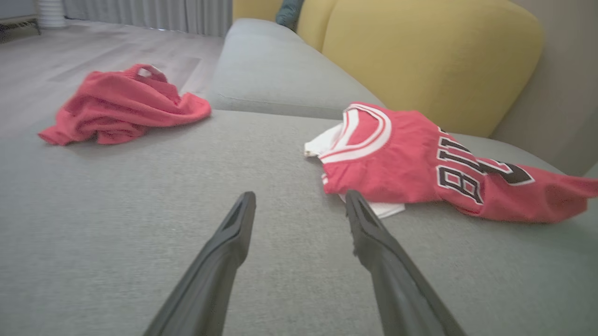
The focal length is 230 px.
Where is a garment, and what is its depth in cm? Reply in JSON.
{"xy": [125, 101], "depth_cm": 25.9}
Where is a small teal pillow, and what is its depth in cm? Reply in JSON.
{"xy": [287, 15], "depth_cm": 204.6}
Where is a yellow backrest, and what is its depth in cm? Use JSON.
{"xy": [441, 55], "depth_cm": 59.2}
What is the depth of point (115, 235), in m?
0.180
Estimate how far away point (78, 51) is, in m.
1.687
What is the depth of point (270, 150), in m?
0.308
